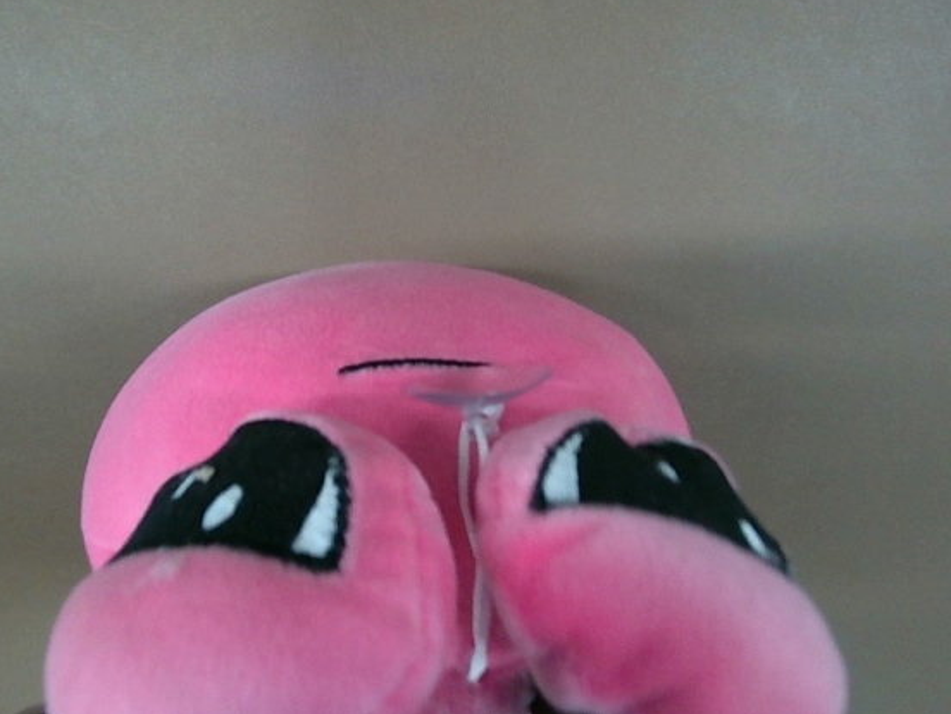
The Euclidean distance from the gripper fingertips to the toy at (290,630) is 9.0 cm.
